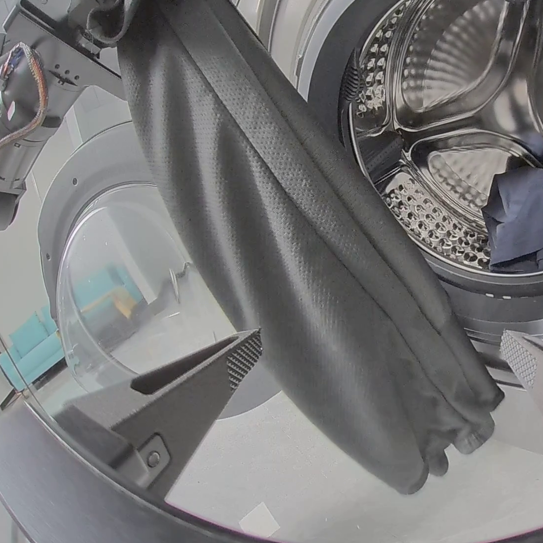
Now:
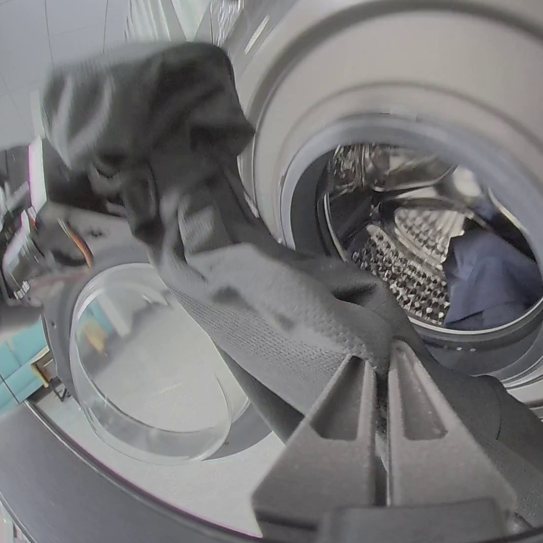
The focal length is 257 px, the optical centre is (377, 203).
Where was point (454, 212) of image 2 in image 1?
[497, 150]
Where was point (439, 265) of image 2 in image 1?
[479, 216]
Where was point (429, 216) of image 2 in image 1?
[467, 161]
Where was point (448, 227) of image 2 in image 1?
[490, 171]
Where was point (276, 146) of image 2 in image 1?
[295, 32]
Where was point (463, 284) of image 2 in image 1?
[511, 224]
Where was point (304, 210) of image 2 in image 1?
[325, 116]
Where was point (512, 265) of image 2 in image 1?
out of view
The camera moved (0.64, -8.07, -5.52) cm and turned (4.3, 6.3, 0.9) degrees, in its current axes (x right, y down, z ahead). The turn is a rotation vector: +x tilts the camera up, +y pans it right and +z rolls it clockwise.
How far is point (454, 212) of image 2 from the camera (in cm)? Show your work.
Match in image 1: (497, 150)
Lens distortion: too large to triangulate
Estimated depth ~ 49.8 cm
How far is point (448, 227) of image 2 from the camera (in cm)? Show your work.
Match in image 1: (490, 171)
Lens distortion: too large to triangulate
Estimated depth ~ 52.0 cm
